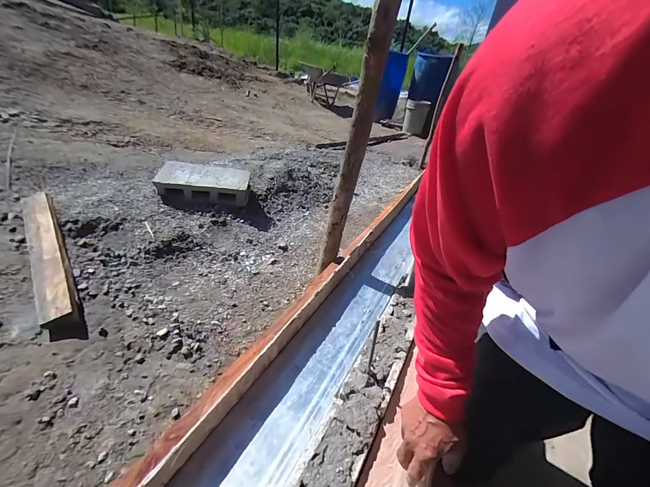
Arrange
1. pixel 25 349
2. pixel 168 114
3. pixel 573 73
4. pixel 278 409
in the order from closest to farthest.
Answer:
pixel 573 73, pixel 278 409, pixel 25 349, pixel 168 114

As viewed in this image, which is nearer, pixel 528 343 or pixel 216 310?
pixel 528 343

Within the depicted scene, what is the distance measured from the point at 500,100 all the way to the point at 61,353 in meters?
1.051

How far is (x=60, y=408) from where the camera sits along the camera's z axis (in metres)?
0.682

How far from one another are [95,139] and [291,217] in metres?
1.217

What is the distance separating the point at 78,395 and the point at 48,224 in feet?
2.078

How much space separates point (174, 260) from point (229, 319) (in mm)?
322

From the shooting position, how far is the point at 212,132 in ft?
7.777

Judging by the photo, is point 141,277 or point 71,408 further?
point 141,277

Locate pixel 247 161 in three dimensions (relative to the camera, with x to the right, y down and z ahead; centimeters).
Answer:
(-46.6, -49.2, 181.0)

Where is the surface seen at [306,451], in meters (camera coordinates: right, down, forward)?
(-0.031, 0.345, 0.500)

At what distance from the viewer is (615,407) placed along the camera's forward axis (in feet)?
1.152

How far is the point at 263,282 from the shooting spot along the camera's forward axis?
1153 mm

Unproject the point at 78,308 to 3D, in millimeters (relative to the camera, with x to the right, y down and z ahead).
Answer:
(-700, 186, 860)

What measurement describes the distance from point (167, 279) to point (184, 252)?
0.123m

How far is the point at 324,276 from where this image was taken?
0.880 metres

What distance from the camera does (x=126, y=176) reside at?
1.427 m

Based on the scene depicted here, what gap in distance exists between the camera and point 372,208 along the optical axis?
6.666ft

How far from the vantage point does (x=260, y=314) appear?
1035 mm

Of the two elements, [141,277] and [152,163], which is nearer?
[141,277]

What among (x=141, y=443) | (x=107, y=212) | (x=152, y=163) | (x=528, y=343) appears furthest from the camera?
(x=152, y=163)

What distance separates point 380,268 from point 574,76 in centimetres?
88.9

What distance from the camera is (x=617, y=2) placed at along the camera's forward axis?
0.405ft
